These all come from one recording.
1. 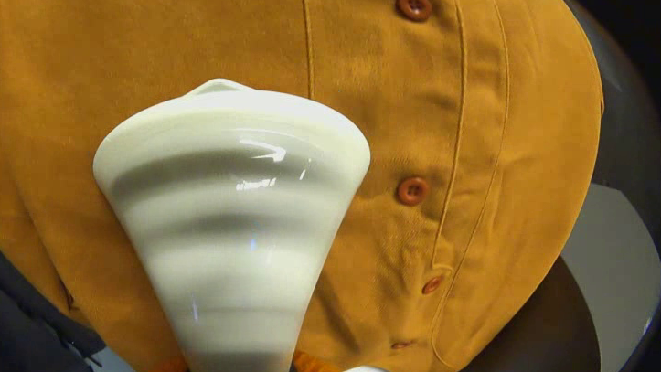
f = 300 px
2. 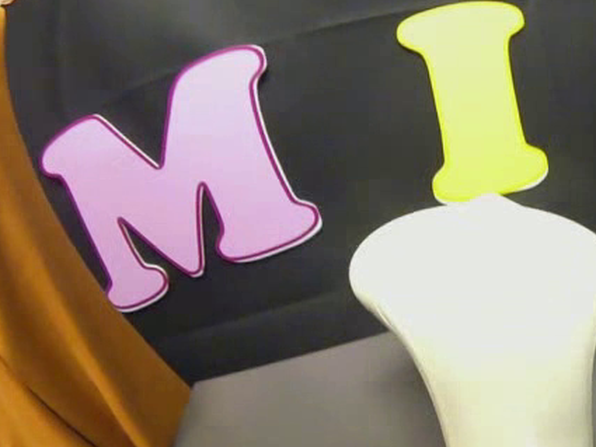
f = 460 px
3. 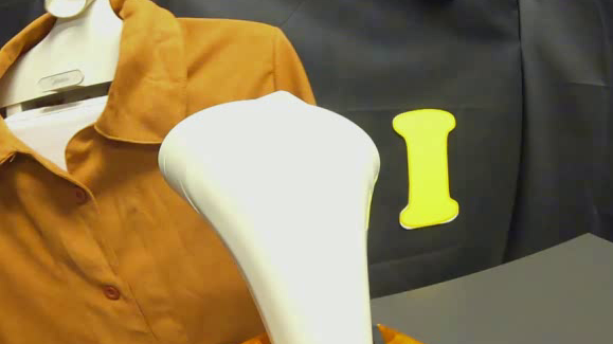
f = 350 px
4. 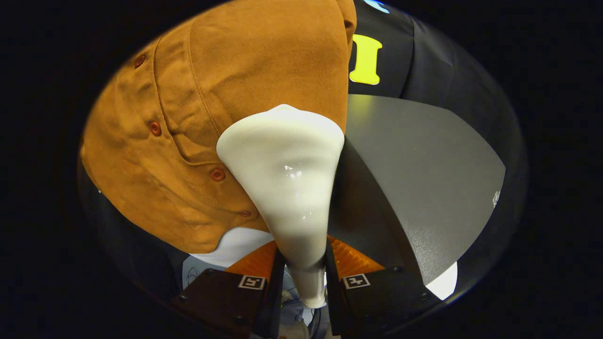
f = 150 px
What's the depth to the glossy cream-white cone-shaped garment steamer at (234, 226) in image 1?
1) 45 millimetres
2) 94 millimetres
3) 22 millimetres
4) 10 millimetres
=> 2)
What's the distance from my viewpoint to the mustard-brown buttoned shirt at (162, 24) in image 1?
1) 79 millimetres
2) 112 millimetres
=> 1)
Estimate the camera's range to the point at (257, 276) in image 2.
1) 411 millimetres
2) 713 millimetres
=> 2)
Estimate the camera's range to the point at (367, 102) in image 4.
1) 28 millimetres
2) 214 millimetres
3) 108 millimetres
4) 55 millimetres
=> 2)
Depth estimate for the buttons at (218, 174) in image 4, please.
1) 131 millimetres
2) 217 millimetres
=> 1)
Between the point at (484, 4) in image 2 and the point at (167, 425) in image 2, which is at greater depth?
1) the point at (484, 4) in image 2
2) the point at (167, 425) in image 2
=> 1)
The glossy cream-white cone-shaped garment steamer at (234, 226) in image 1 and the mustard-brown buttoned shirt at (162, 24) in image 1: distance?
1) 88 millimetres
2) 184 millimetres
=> 1)
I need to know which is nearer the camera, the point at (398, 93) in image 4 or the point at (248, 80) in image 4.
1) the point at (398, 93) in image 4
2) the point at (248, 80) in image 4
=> 2)
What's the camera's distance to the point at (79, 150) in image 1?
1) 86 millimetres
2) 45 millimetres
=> 1)
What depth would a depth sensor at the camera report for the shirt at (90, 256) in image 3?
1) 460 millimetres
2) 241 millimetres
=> 2)
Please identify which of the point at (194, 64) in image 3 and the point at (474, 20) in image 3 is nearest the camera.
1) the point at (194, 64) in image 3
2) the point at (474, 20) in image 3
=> 1)
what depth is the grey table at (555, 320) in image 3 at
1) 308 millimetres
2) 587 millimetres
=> 1)
